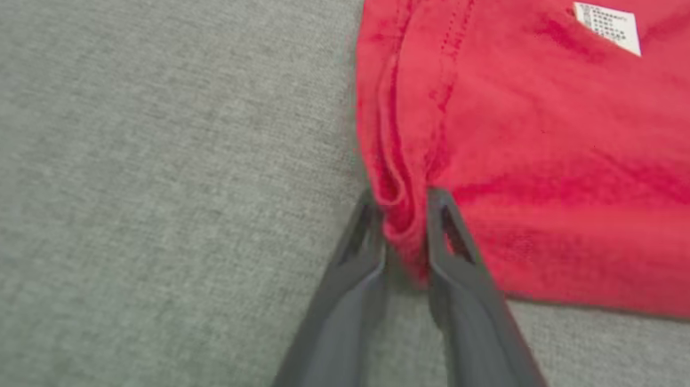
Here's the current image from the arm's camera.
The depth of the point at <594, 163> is 117 mm.
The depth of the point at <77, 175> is 114 mm.
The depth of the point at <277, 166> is 119 mm.
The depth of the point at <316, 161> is 121 mm.
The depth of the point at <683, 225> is 112 mm.
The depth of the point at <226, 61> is 138 mm.
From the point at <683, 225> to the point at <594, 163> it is 31 mm.
